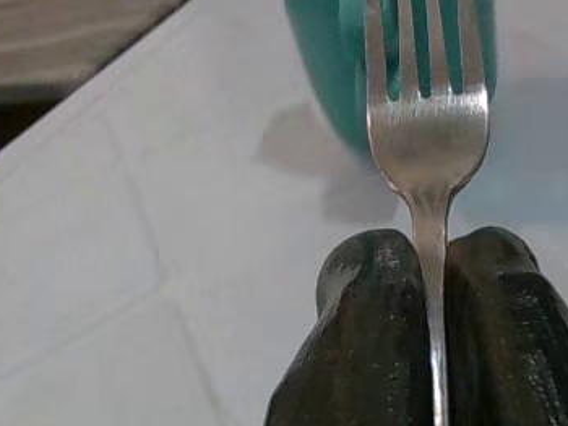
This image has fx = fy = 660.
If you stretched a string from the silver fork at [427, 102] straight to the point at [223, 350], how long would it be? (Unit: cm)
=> 11.5 centimeters
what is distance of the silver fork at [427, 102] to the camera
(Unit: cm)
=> 11.6 centimeters
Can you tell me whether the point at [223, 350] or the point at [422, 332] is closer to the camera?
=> The point at [422, 332]
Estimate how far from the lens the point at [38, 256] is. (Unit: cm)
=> 27.4 centimeters
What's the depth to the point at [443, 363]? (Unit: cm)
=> 7.6 centimeters
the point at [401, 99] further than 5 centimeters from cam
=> Yep
